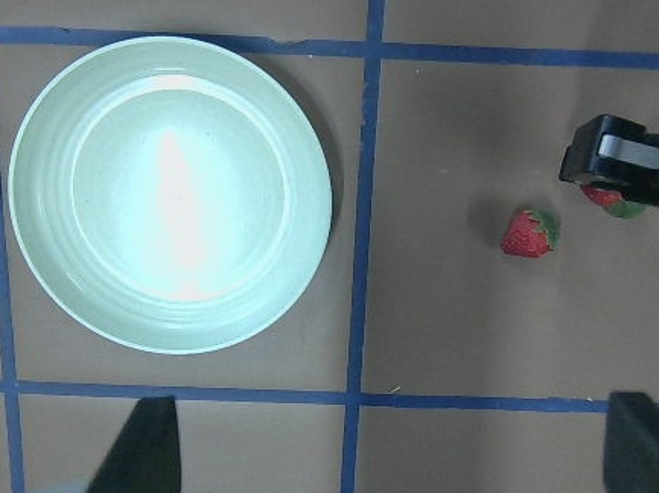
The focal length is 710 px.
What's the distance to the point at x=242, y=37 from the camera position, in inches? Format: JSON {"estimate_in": 17.0}
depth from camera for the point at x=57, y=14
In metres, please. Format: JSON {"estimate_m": 0.430}
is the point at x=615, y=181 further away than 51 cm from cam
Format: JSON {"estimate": false}
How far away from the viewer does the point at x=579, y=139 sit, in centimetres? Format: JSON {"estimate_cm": 33.3}
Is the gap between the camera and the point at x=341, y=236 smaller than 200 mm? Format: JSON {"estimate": false}
